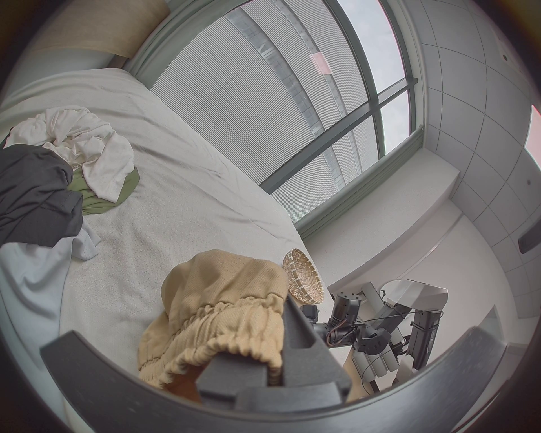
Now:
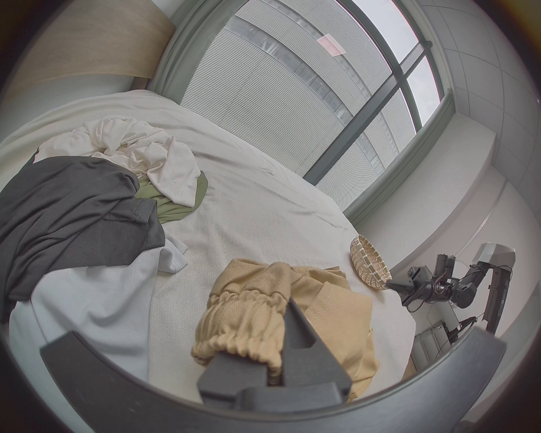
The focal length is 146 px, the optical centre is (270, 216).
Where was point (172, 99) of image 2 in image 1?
[144, 82]
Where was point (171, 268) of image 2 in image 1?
[83, 256]
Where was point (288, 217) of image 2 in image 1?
[219, 223]
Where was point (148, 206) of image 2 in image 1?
[74, 199]
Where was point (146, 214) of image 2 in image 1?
[70, 205]
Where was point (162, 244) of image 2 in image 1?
[76, 234]
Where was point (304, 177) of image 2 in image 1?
[261, 184]
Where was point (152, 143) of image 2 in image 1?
[93, 137]
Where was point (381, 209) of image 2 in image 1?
[333, 224]
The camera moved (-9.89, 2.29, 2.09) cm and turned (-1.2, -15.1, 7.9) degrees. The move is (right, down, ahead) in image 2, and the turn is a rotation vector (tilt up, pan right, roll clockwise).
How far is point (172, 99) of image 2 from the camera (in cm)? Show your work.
Same point in image 1: (144, 82)
Lens distortion: too large to triangulate
Estimated depth ≈ 67.8 cm
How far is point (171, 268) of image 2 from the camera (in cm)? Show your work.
Same point in image 1: (83, 256)
Lens distortion: too large to triangulate
Estimated depth ≈ 15.2 cm
